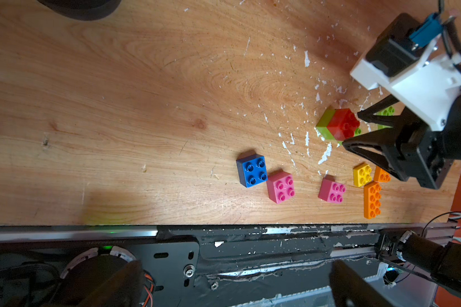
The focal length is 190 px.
how far do the fingers have to go forward to get to the blue brick at 251,165
Tell me briefly.
Answer: Close to 14 cm.
Say whether the blue brick at 251,165 is left of the gripper. (Y/N)
Answer: N.
how much further forward from the gripper tips to the pink brick at 280,184
Tell me briefly.
Answer: That'd be 15 cm.
how far left or right do the fingers have to go to be in line with the pink brick at 280,184
Tell me briefly.
Answer: Roughly 6 cm right.
